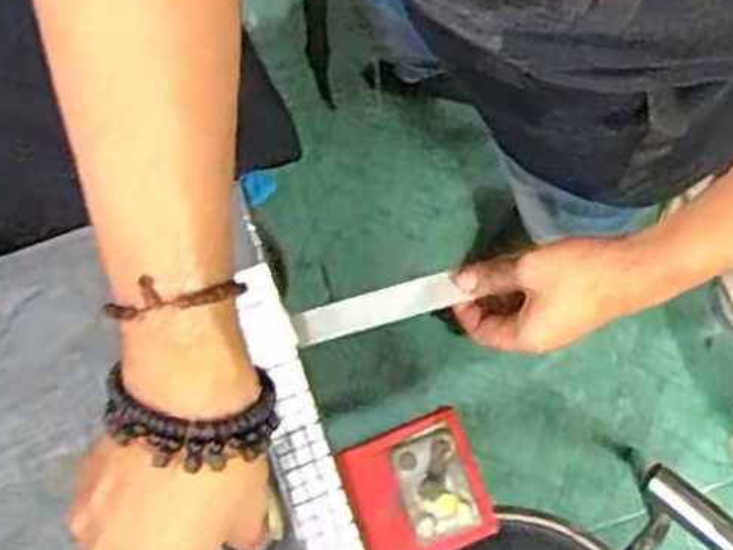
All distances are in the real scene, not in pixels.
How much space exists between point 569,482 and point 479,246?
1.339 ft

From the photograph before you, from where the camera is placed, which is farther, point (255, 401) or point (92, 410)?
point (92, 410)

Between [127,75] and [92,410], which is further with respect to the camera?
[92,410]

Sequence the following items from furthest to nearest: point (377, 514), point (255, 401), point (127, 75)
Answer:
point (377, 514) > point (255, 401) > point (127, 75)

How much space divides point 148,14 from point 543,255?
290mm

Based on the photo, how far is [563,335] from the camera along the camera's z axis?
0.537m

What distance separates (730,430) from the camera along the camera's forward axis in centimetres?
130.1

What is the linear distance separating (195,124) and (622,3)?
17.1 cm

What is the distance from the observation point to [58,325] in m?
0.555

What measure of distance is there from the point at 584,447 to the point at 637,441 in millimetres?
84

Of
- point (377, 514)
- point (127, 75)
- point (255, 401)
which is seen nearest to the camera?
point (127, 75)

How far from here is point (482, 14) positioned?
1.200 feet

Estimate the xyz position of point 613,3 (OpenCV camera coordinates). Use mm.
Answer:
(90, -98, 295)

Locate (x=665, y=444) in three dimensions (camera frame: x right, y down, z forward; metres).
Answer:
(0.471, 0.262, 1.314)

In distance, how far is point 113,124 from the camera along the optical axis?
34.3cm

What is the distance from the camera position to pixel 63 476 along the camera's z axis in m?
0.543

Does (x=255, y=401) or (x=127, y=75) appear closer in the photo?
(x=127, y=75)

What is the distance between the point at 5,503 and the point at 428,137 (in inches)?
40.01

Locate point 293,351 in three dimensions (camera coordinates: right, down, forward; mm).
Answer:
(-41, 44, 529)

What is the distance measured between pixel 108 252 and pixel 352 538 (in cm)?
23.8

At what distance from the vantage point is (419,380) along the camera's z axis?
1376mm

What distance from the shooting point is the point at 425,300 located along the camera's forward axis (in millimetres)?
580

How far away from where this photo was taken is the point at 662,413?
1.325 metres
